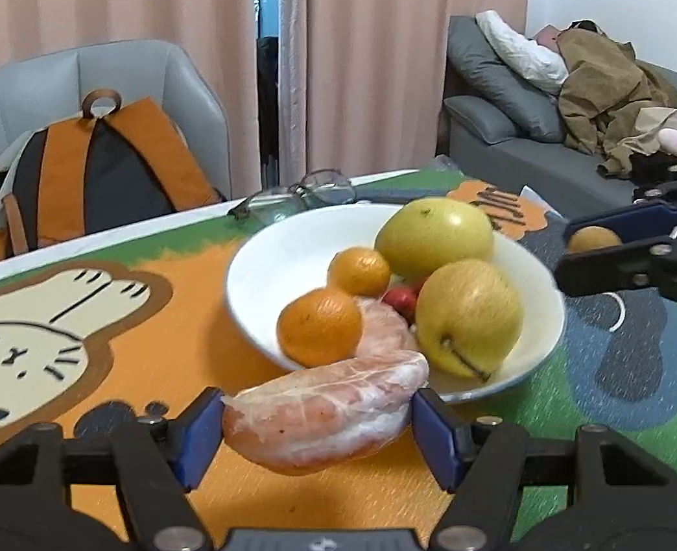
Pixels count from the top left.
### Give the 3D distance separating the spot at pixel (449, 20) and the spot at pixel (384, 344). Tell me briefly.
It's about 2.101 meters.

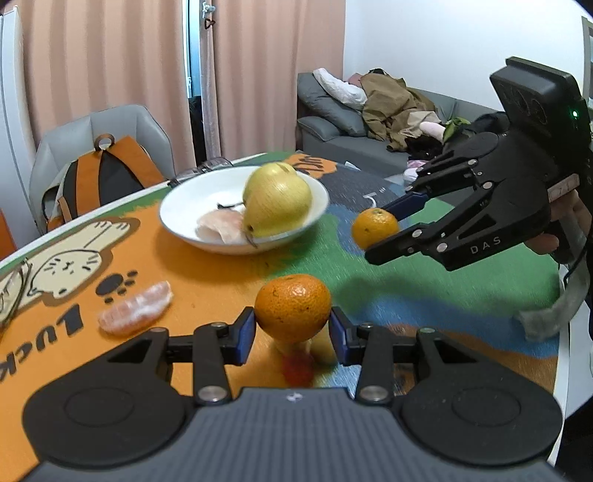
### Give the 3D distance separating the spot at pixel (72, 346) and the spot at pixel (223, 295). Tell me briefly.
It's about 0.157 meters.

